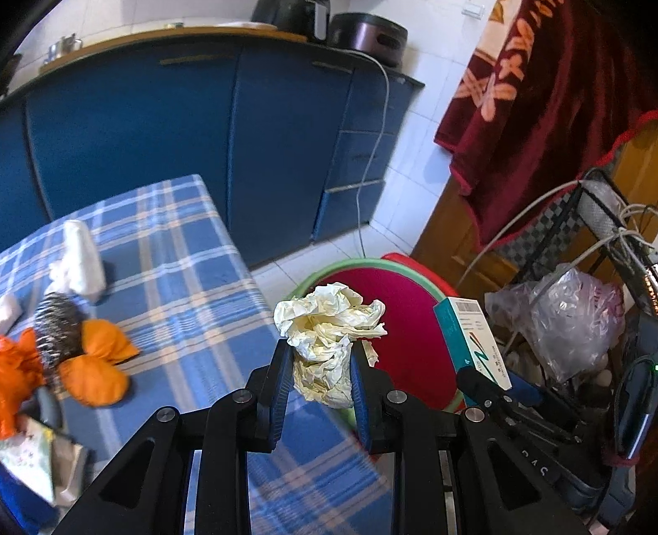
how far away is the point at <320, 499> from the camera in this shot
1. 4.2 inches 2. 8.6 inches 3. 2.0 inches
1
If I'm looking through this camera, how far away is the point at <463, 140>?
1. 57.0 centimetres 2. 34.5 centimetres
1
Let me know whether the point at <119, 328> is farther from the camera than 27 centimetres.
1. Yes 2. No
2
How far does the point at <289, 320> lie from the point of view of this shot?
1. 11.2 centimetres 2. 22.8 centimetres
1
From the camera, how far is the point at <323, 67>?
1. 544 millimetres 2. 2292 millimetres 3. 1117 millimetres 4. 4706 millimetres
1
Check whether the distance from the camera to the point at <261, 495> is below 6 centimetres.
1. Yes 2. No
2
